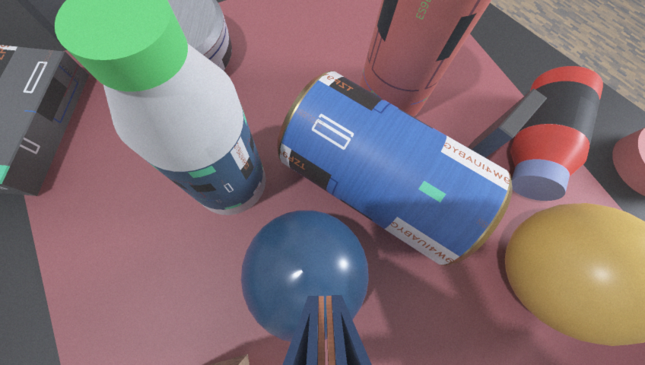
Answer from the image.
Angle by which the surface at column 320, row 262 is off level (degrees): 10
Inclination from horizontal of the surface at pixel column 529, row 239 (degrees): 78
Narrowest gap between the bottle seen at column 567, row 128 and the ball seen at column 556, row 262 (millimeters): 11
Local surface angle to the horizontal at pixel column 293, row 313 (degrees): 36
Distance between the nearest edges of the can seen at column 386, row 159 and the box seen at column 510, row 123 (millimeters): 5
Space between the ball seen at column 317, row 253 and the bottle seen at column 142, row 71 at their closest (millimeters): 25
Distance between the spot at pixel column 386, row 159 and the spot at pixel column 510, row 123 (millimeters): 74
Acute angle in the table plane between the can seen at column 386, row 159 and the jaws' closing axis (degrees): 35
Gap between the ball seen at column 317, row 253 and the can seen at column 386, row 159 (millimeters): 13
